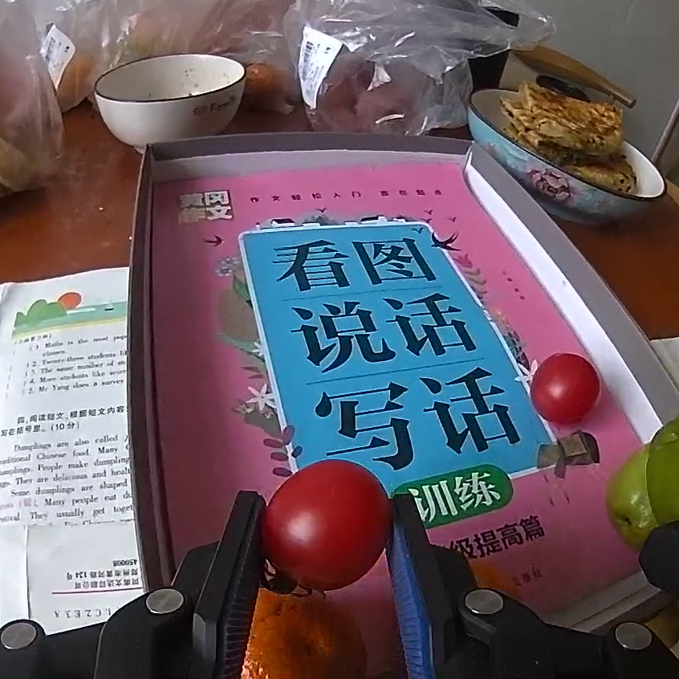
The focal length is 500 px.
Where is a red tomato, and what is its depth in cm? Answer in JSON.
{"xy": [329, 520], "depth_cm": 10.3}
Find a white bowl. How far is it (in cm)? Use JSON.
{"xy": [155, 115], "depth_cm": 27.8}
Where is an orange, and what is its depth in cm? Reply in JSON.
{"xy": [306, 654], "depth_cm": 11.0}
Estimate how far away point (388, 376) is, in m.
0.213
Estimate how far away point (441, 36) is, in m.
0.286
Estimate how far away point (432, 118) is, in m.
0.348
